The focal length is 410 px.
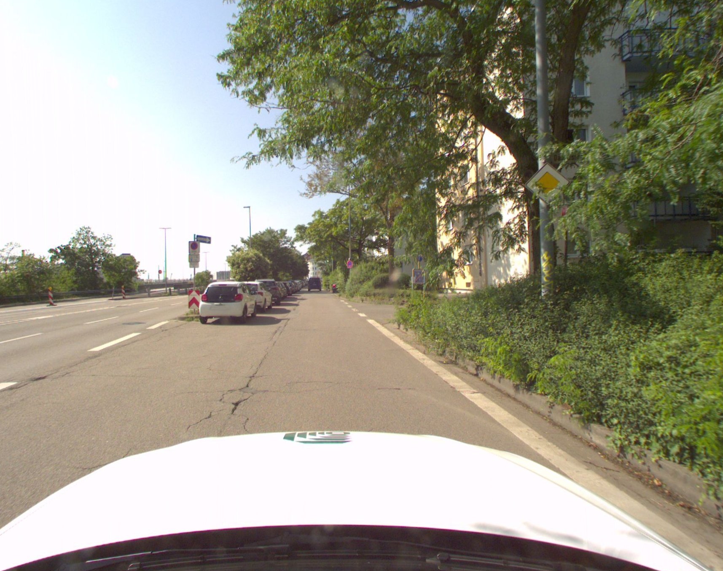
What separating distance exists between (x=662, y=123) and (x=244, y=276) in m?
30.9

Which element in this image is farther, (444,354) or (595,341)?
(444,354)

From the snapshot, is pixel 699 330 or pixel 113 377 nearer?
pixel 699 330

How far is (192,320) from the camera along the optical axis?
14804 mm

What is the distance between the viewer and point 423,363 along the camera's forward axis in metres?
7.39

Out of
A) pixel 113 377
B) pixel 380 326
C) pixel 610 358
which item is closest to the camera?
pixel 610 358

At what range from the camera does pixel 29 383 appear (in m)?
5.68

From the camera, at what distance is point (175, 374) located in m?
6.41

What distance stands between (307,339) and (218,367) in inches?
149

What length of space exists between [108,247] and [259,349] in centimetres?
6148

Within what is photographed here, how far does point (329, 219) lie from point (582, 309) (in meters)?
32.2

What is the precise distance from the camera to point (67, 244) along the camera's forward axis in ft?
165

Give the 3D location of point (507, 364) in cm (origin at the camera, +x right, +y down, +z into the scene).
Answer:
(181, 99, 557)

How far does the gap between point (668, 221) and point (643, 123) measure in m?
25.2

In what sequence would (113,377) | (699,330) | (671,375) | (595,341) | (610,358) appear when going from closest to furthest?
1. (671,375)
2. (699,330)
3. (610,358)
4. (595,341)
5. (113,377)

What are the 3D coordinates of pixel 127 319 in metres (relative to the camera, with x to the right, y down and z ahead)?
(-9.82, 1.41, 15.92)

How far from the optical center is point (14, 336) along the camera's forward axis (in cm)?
1095

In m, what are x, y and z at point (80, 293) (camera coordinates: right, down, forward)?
(-37.32, 1.10, 49.75)

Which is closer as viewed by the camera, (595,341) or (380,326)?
(595,341)

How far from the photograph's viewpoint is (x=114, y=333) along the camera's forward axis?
38.1 ft

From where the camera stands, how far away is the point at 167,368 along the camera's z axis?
22.3 ft

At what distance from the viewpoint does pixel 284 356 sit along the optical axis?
8.01 meters

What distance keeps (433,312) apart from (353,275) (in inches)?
882
